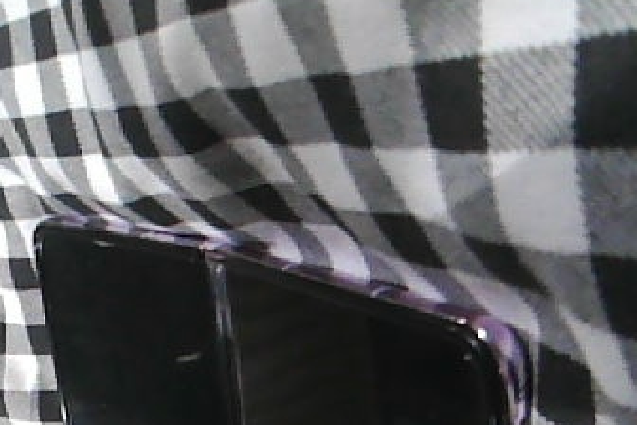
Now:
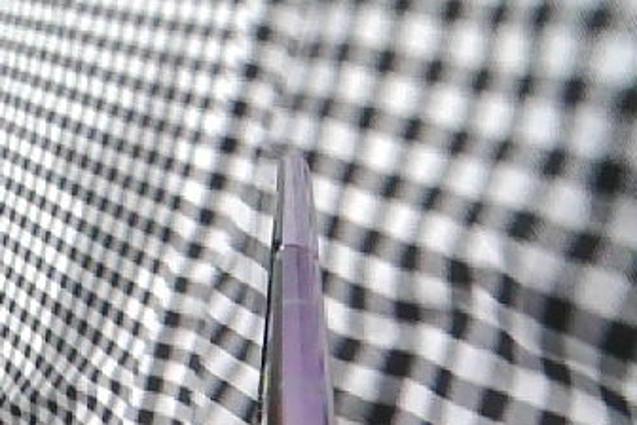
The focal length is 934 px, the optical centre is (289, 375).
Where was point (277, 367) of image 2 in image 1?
moved
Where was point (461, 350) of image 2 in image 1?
[11, 227]
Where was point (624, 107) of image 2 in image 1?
out of view
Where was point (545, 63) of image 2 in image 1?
out of view
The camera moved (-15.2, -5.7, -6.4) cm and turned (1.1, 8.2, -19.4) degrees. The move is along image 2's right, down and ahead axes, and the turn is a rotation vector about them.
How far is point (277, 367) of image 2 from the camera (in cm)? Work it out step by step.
In image 1: it moved, so can't triangulate
Estimated depth ≈ 13.4 cm
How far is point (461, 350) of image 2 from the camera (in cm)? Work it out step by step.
In image 1: (11, 227)
Lens distortion: small
Without the rotation = (11, 227) rotated by (-1.1, -8.2, 19.4) degrees = (-71, 127)
Shift in x = -71 − 461 = -532 px
Pixels from centre = -71 − 289 = -360 px
Depth = (focal length × move right − pixels from centre × move ahead) / shift = (934 × (-15.2) − (-360) × (-6.4)) / (-532) = (-14196.8 − 2304) / (-532) = -16500.8 / (-532) = 31.0 cm
